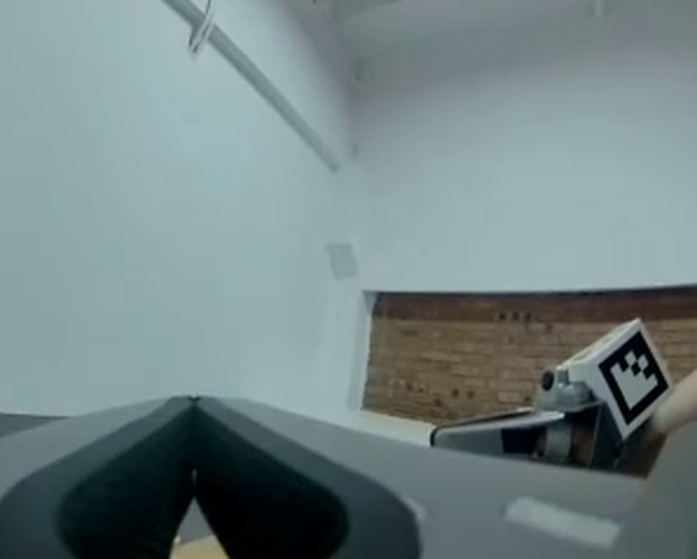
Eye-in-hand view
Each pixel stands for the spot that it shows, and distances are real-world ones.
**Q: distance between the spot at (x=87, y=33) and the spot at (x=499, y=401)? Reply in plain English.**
2.06 m

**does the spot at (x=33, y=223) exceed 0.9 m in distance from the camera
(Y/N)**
N

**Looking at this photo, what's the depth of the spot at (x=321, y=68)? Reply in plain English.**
Somewhere near 1.73 m.

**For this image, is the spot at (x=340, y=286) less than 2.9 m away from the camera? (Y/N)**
Y

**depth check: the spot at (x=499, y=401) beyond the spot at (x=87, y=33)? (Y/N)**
Y

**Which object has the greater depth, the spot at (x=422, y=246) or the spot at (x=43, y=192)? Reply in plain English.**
I think the spot at (x=422, y=246).

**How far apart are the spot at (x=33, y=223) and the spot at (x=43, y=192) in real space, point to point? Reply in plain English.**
Close to 0.07 m.

